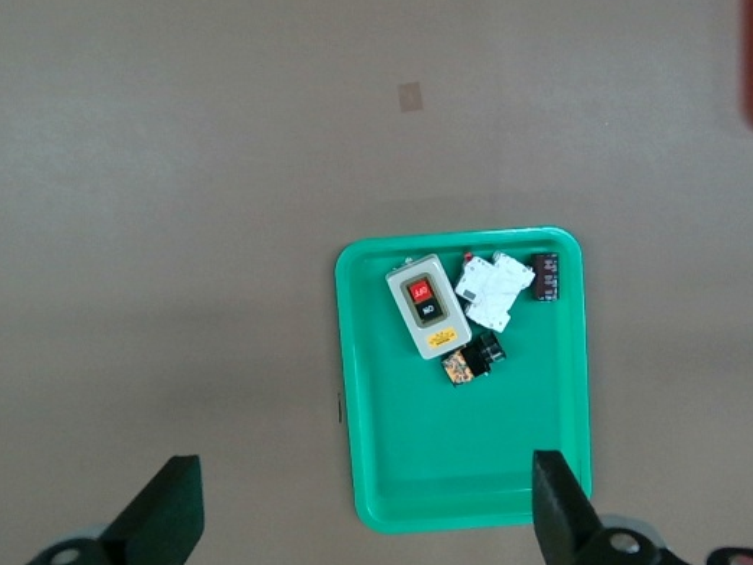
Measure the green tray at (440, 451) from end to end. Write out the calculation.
Real size ≈ 33.0 cm
Edge pixels: (456, 232), (477, 527)
Size in pixels = √((477 - 456)² + (527 - 232)²) = 296 px
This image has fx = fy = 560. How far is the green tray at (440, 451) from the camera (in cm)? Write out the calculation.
Depth = focal length · real size / size in pixels = 560 · 33.0 / 296 = 62.4 cm
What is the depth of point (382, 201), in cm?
61.3
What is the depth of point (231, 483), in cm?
64.6
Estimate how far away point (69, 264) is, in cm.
62.0
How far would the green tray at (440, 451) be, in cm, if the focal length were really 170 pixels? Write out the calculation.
Depth = focal length · real size / size in pixels = 170 · 33.0 / 296 = 19.0 cm
